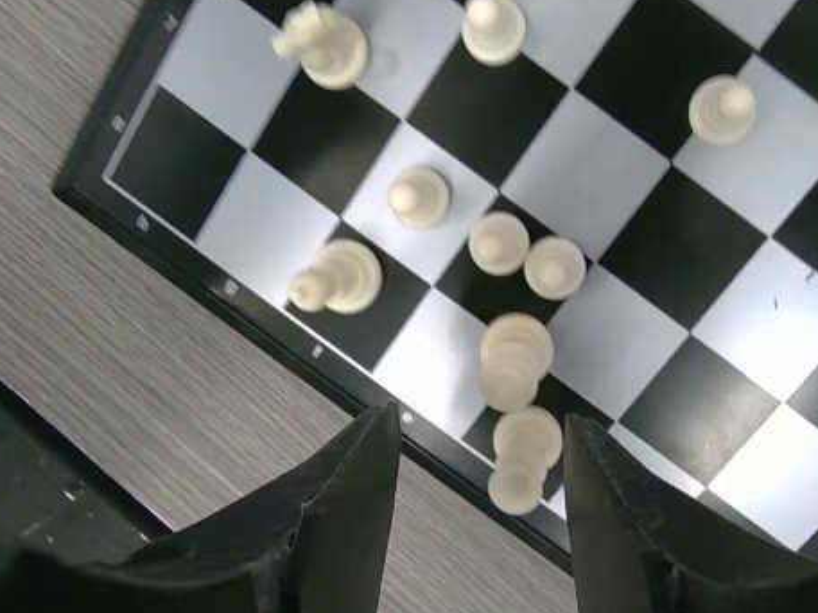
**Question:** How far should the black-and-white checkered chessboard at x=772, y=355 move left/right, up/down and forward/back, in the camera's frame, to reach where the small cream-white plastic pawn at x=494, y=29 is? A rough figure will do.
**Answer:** 73 mm to the left, 77 mm up and 20 mm back

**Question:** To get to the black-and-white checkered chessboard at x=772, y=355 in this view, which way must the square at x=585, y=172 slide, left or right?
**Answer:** right

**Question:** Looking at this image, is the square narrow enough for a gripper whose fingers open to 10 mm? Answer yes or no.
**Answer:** no

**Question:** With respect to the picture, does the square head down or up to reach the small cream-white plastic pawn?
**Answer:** up

